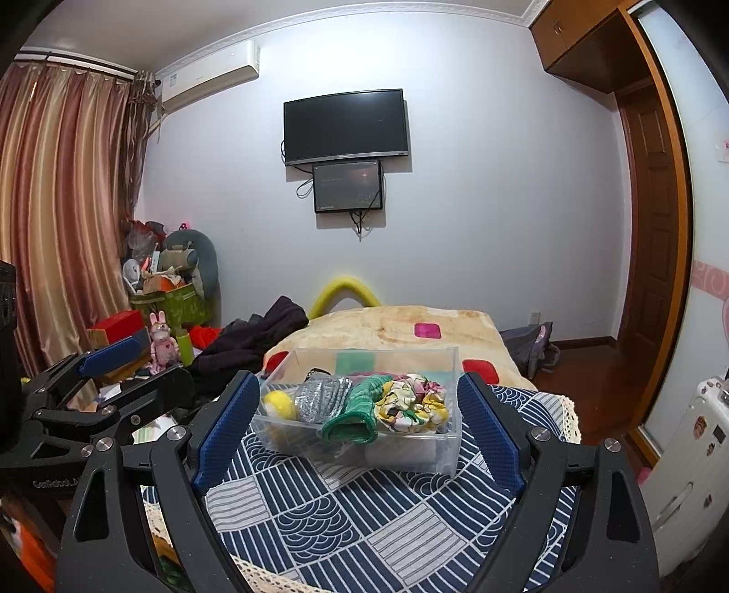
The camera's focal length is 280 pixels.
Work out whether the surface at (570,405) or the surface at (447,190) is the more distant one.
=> The surface at (447,190)
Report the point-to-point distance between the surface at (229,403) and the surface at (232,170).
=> About 1.92 metres
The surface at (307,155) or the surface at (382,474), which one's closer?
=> The surface at (382,474)
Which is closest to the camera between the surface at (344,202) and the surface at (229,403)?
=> The surface at (229,403)
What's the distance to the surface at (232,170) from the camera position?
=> About 1.59 metres
